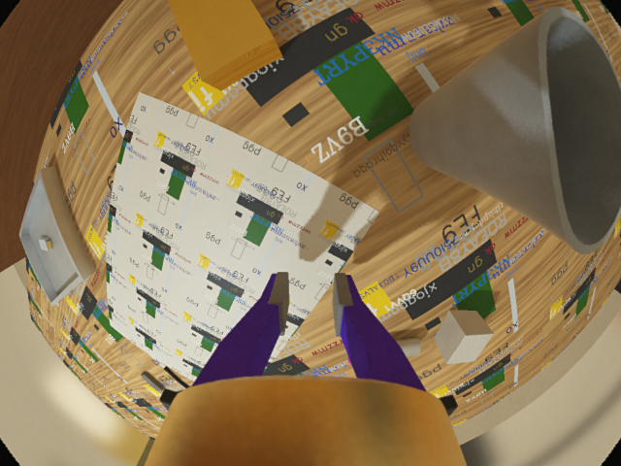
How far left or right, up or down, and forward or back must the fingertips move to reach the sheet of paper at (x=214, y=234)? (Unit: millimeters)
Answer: Shift 72 millimeters left, 24 millimeters up and 30 millimeters forward.
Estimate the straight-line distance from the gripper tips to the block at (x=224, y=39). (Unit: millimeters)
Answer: About 159 millimeters straight-line.
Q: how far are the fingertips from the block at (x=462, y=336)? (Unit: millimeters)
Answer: It measures 130 millimeters.
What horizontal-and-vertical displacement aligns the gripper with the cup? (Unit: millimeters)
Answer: Go 49 millimeters right and 89 millimeters up.
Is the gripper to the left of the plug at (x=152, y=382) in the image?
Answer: nope
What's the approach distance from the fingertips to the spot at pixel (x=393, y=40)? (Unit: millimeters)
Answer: About 24 millimeters, forward only.
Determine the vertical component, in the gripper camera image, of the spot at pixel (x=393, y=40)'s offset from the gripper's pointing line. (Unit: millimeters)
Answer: I'd say 163 millimeters up.
